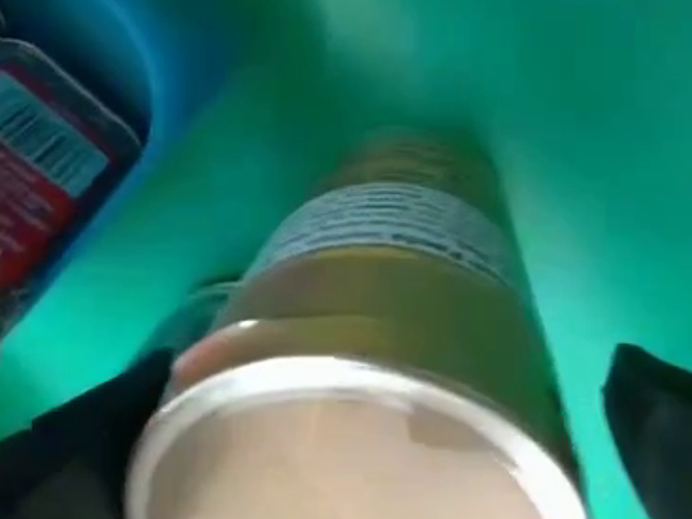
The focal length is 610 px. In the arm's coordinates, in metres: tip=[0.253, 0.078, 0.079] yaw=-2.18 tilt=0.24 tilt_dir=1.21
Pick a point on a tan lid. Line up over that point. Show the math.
Tan lid: pixel (340, 487)
Where the gripper would land: (396, 380)
Offset right in the picture ~ -0.001 m
Offset up in the picture ~ 0.008 m (as if seen from straight overhead; perspective puts the point's pixel below the landing spot)
Picture right, in the arm's axes = (cos(yaw), sin(yaw)) = (cos(-2.18), sin(-2.18)) = (-0.572, -0.820)
Picture up, in the arm's axes = (-sin(yaw), cos(yaw)) = (0.820, -0.572)
Move = offset right * picture right + offset up * picture up = -0.001 * (-0.572, -0.820) + 0.008 * (0.820, -0.572) = (0.007, -0.004) m
Goal = tip + move = (0.253, 0.078) + (0.007, -0.004) = (0.260, 0.074) m
Length of the move = sqrt(0.007**2 + (-0.004)**2) = 0.008 m
Lined up before moving (within 0.02 m)? 0.008 < 0.02, so yes
